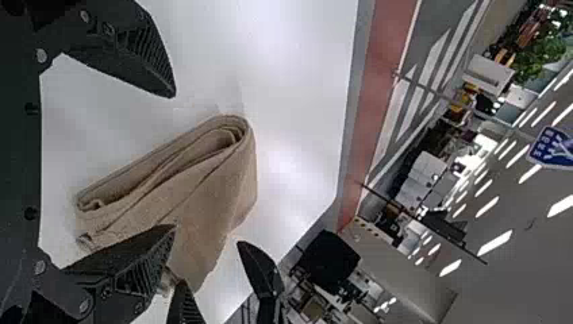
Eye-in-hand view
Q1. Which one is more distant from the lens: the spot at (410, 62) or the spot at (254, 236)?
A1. the spot at (410, 62)

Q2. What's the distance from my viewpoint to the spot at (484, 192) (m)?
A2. approximately 6.128 m

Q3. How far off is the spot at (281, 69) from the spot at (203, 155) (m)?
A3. approximately 0.154 m

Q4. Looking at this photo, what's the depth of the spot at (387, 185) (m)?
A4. approximately 7.305 m

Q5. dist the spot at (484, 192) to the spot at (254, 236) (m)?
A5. approximately 6.953 m

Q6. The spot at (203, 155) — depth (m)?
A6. approximately 0.335 m

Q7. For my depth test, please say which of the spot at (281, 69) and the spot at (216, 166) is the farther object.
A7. the spot at (281, 69)

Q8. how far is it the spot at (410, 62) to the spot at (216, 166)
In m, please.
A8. approximately 3.604 m

